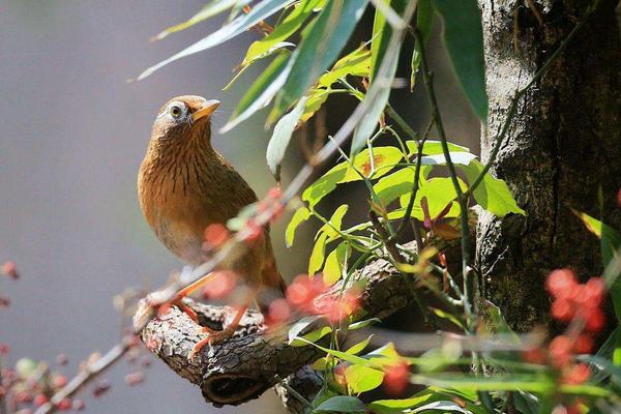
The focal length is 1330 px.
[request] I'd like the distance from the camera to point [537, 282].
A) 389 mm
B) 181 mm
C) 836 mm
D) 1799 mm
[reply] C
[request] How far is the green leaf located at [351, 174] from where the picture was taken?
A) 432 mm
B) 849 mm
C) 309 mm
D) 606 mm
[reply] B
[request] Please tell me the depth of point [523, 305] as seen from the camera.
A) 841 mm
B) 3144 mm
C) 1626 mm
[reply] A
